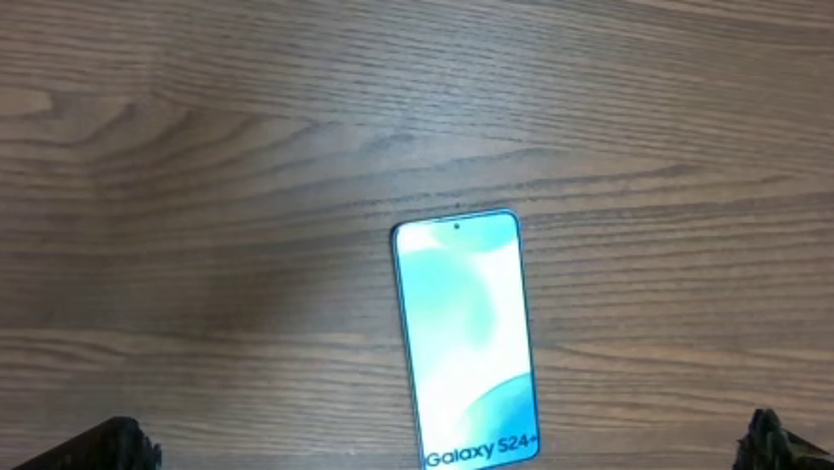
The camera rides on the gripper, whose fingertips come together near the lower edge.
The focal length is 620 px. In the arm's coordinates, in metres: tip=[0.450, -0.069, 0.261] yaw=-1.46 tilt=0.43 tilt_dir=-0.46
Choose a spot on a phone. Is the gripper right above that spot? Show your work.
Phone: pixel (456, 252)
Spot straight below the gripper: (336, 250)
Error right in the image ≈ 0.068 m
Error up in the image ≈ -0.001 m
Image right, in the arm's axes = (cos(yaw), sin(yaw)) = (cos(-1.46), sin(-1.46)) = (0.111, -0.994)
Image up, in the arm's axes = (-sin(yaw), cos(yaw)) = (0.994, 0.111)
Move = error right × image right + error up × image up = 0.068 × (0.111, -0.994) + (-0.001) × (0.994, 0.111) = (0.007, -0.068) m
New position = tip + move = (0.450, -0.069) + (0.007, -0.068) = (0.457, -0.137) m
Distance to move = √(0.007² + (-0.068)²) = 0.068 m
Lined up (within 0.02 m)? 0.068 ≥ 0.02, so no
